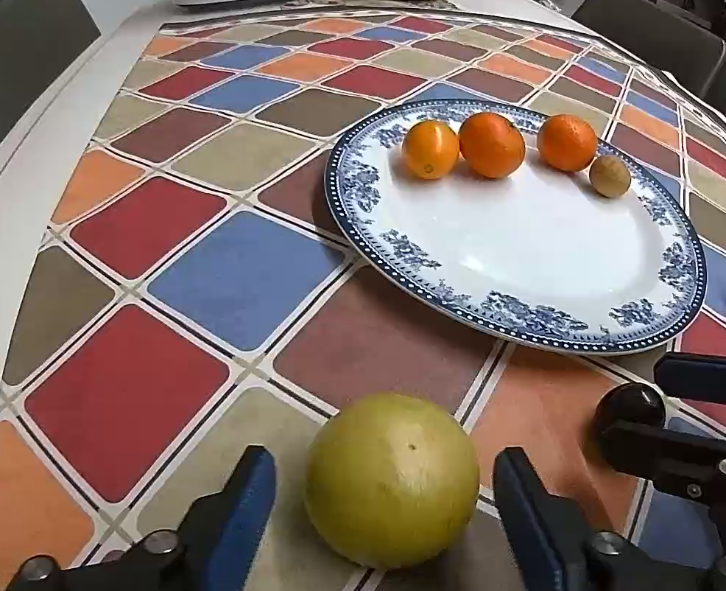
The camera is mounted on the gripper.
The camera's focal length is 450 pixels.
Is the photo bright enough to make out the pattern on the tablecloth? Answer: Yes, the lighting is bright enough to see the tablecloth's colored pattern clearly.
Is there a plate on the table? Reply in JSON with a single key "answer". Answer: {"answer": "yes"}
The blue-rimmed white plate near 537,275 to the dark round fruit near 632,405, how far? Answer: ~8.1 cm
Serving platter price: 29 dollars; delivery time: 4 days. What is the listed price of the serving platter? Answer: The serving platter is listed at 29 dollars.
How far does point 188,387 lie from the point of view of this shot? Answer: ~15.6 cm
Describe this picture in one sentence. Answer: A gripper reaches toward a round yellow-green fruit on a table with a colorful tile-patterned covering, with a dark round object to the right and a blue-and-white plate holding small orange fruits and a little brown one behind it.
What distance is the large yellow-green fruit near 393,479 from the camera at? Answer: ~9.6 cm
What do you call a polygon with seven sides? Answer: A heptagon
